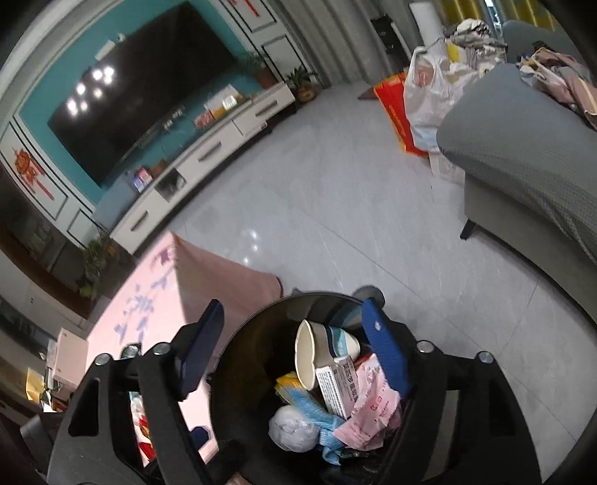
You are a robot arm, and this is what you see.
Tell me the distance between the camera and point x=228, y=305. A rough figure will do. Answer: In this image, the depth of point x=228, y=305 is roughly 49 cm.
I need to know: is point x=437, y=354 over 5 cm from the camera? Reply YES or NO. Answer: YES.
Camera distance of point x=379, y=404? A rough figure will do. Answer: The estimated depth of point x=379, y=404 from the camera is 20 cm.
